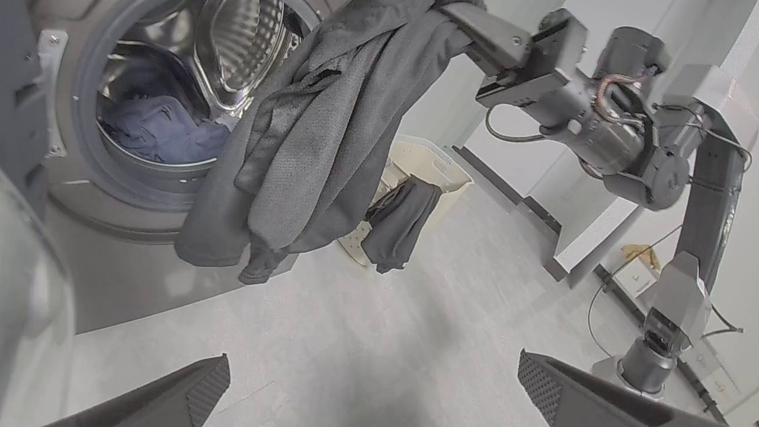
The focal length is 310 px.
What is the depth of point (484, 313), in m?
1.110
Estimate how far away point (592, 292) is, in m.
1.949
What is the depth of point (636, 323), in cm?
199.5
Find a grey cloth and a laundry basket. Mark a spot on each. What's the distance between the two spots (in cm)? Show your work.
Grey cloth: pixel (397, 219), depth ≈ 77.7 cm
Laundry basket: pixel (413, 156), depth ≈ 113.0 cm
Offset in the image plane ≈ 23.6 cm
Depth offset = 113.0 - 77.7 = 35.3 cm
Straight-line distance = sqrt(offset in the image plane^2 + depth offset^2) = sqrt(23.6^2 + 35.3^2) = 42.5 cm
